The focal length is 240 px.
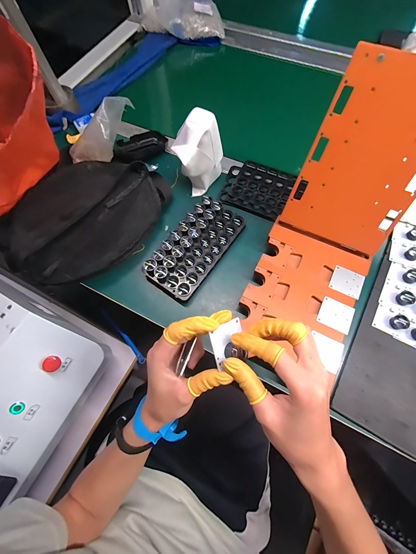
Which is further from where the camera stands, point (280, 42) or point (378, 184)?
point (280, 42)

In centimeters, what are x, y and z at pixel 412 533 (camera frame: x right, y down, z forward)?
(55.2, 69.1, 63.3)

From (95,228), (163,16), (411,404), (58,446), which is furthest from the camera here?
(163,16)

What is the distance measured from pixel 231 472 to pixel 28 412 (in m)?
0.380

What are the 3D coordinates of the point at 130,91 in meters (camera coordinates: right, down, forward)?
(-0.308, -0.739, 0.936)

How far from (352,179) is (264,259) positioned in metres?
0.172

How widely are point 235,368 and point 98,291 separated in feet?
0.998

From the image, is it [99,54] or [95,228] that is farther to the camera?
[99,54]

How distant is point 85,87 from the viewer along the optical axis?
0.629 m

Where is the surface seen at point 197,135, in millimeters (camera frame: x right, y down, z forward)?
(-19, -242, 402)

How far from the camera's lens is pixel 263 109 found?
898 millimetres

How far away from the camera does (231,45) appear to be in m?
0.686

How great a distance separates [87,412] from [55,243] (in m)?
0.375

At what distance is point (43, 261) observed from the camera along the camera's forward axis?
42.1cm

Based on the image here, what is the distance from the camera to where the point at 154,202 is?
1.512 ft

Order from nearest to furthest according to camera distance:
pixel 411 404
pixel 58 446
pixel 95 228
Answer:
pixel 411 404, pixel 95 228, pixel 58 446

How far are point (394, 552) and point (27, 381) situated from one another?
102.5 centimetres

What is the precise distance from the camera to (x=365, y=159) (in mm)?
332

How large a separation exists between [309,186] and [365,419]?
352 mm

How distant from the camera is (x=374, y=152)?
325 millimetres

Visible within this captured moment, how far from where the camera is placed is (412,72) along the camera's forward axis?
0.283 m

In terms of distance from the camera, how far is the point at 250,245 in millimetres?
445

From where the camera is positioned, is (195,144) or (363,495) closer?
(195,144)
